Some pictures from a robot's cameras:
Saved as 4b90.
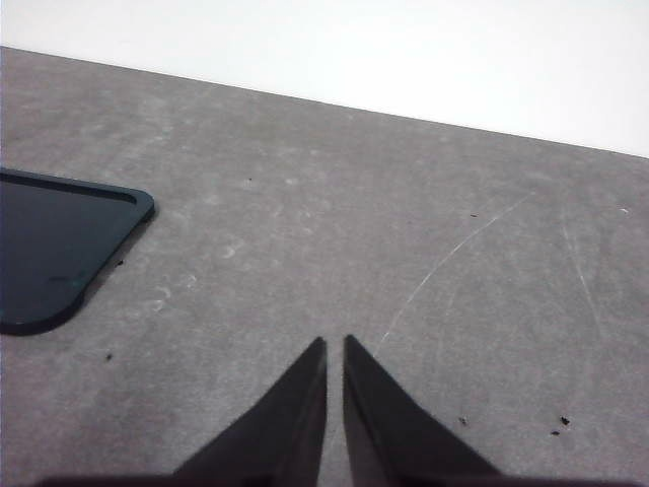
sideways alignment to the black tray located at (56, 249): 18.8cm to the left
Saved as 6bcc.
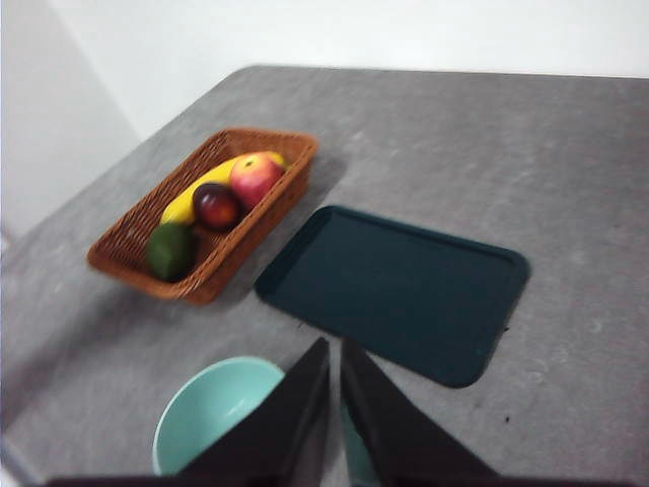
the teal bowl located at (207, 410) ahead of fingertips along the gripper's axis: 22.4cm
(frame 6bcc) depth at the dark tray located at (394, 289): 48.0cm
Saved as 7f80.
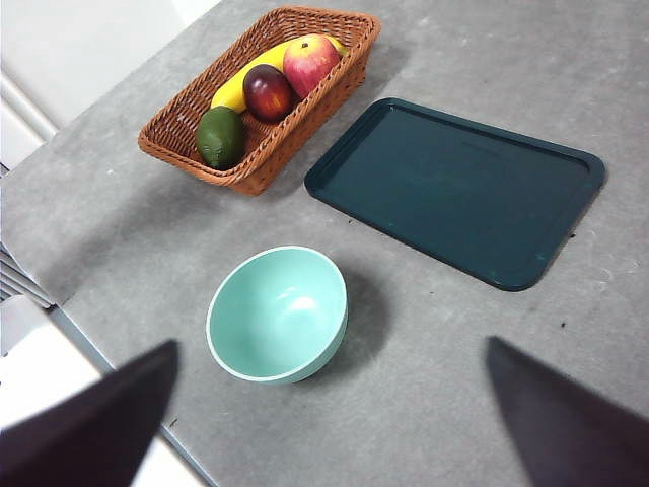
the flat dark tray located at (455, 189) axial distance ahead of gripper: 33.7cm
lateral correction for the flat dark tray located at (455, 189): Right
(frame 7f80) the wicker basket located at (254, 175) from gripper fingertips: 39.6cm
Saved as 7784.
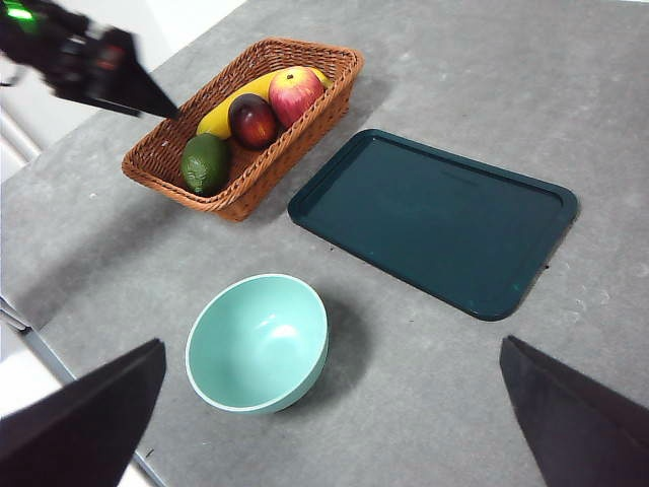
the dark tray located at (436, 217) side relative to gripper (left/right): Right
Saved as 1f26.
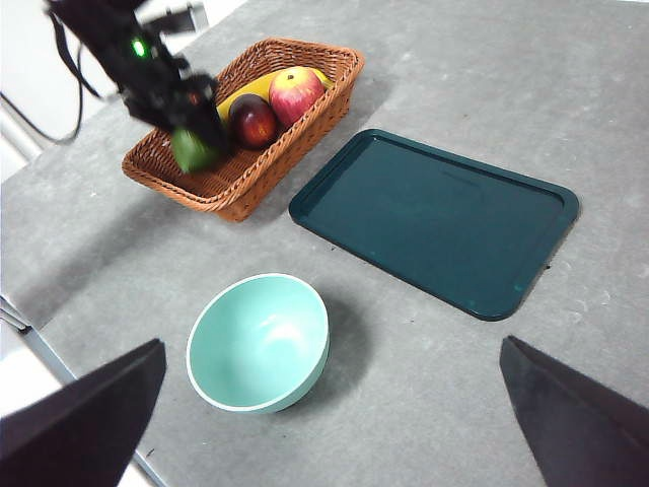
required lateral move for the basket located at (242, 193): Left
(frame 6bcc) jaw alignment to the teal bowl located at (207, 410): 11.2cm to the left, 21.6cm down
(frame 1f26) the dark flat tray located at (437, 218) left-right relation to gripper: Right
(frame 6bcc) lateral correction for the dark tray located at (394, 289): Right
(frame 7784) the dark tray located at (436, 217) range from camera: 46.6cm
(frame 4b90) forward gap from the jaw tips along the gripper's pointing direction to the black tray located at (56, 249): 18.6cm
